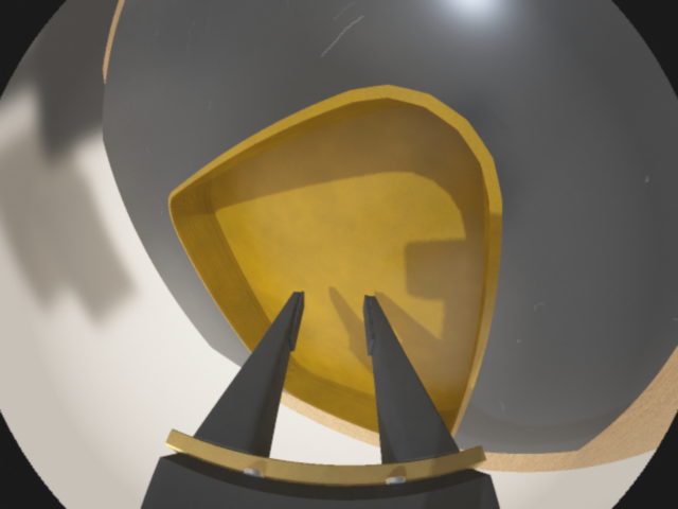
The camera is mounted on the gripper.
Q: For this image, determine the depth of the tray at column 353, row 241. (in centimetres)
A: The camera is 13 centimetres from the tray at column 353, row 241.
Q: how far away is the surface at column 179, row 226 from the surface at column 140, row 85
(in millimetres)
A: 242 millimetres or so.
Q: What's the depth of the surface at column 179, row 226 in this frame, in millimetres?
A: Roughly 168 millimetres from the viewpoint.
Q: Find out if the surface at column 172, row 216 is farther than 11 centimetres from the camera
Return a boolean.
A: true
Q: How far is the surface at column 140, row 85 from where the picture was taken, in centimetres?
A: It's about 17 centimetres away.
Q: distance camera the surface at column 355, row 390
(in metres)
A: The camera is 0.25 metres from the surface at column 355, row 390.
